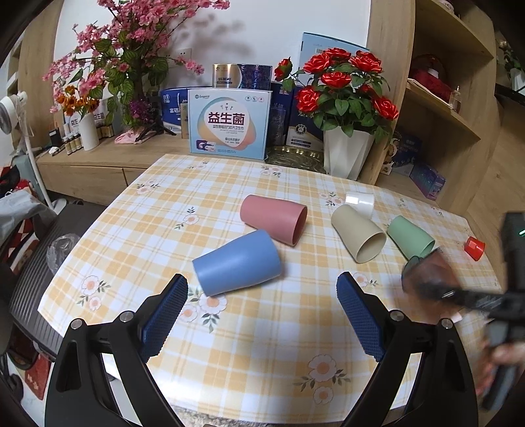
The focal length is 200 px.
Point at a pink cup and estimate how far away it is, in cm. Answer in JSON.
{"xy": [272, 218], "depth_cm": 32.3}
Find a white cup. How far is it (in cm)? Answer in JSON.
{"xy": [361, 202], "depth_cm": 40.1}
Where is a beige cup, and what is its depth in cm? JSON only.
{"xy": [357, 231], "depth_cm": 31.5}
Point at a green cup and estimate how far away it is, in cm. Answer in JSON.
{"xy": [410, 236], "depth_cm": 32.7}
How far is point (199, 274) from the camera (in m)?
0.231
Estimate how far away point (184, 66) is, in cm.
70.3
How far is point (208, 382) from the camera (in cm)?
16.9
